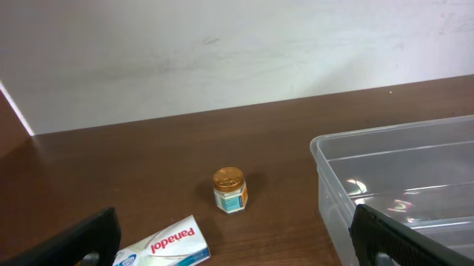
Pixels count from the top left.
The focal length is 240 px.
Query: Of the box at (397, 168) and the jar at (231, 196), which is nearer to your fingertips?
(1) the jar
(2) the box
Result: 1
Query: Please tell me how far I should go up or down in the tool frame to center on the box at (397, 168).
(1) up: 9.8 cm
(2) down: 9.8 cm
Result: 2
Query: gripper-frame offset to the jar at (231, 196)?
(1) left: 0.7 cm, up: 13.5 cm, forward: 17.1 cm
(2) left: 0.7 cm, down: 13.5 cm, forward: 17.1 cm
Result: 2
